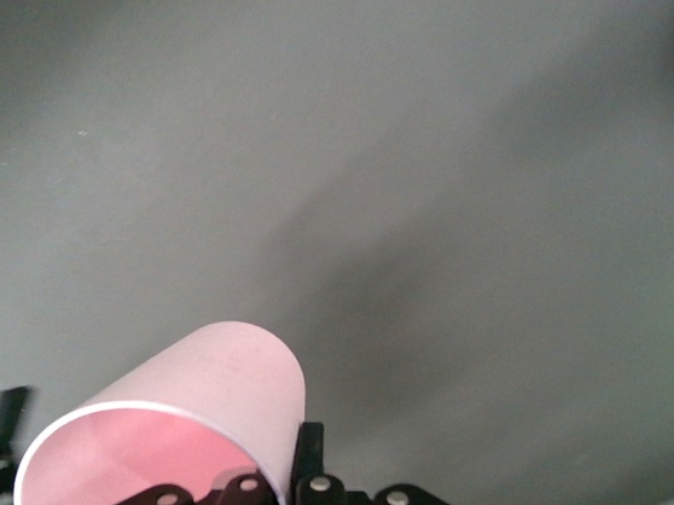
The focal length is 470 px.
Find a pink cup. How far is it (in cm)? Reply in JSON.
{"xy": [208, 413], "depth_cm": 11.1}
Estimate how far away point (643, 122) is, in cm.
46.6
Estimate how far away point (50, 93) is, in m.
0.48
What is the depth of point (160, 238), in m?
0.55
